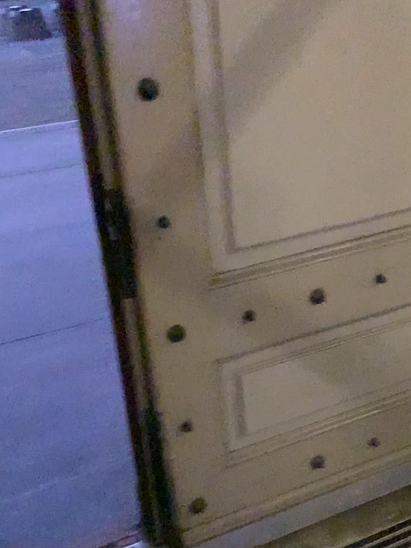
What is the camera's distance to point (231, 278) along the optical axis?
65.7 inches

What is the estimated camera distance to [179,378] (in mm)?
1696

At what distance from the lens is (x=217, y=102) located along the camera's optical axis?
1.52 m

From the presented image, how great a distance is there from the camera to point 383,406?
2011 millimetres

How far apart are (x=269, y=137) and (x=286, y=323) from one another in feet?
1.49

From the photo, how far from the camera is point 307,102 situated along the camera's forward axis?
1.59 metres

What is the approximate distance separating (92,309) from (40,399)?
76cm

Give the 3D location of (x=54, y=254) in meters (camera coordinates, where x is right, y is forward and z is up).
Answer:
(-0.82, 4.06, 0.10)

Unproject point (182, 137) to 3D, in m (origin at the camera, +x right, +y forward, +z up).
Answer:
(-0.04, 1.51, 0.27)

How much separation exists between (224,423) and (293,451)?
9.7 inches

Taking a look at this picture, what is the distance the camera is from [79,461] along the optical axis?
2.32m

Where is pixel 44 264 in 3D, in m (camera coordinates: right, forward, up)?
(-0.84, 3.93, 0.05)

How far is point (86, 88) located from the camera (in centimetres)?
147

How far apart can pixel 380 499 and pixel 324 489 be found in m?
0.19

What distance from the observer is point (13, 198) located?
5048 mm

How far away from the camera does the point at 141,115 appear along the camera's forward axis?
1444 mm
